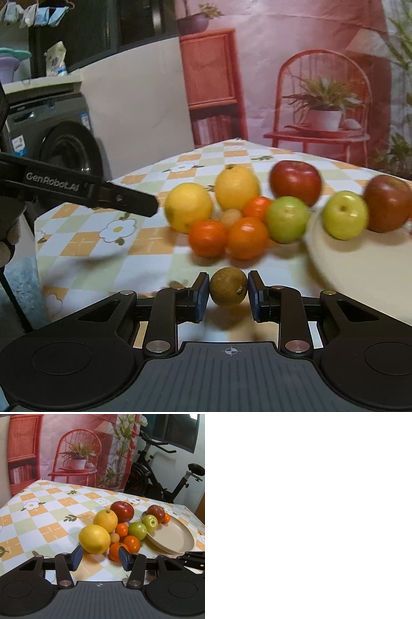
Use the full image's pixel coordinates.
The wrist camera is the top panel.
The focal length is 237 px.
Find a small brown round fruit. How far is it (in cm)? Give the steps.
Pixel: (228, 287)
Edges: (228, 266), (229, 307)
Span in pixels = √((229 − 228)² + (307 − 266)²) = 41 px
True span ≈ 2.4 cm
Depth = focal length × true span ÷ span in pixels = 237 × 2.4 ÷ 41 = 13.9 cm
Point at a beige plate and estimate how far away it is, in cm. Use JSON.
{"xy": [398, 285], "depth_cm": 15.8}
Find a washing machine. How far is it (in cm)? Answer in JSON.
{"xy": [55, 139], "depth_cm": 82.3}
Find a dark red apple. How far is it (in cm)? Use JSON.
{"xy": [388, 203], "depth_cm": 19.3}
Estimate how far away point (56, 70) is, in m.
0.86
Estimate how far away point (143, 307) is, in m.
0.09
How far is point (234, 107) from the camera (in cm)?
80.7
